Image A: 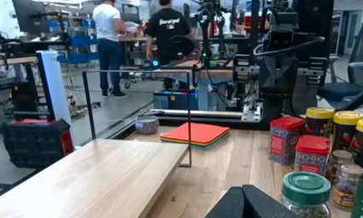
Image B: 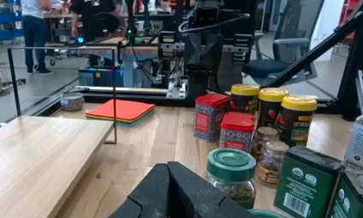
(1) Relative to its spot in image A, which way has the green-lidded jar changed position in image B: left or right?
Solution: left
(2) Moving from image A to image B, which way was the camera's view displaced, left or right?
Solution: right
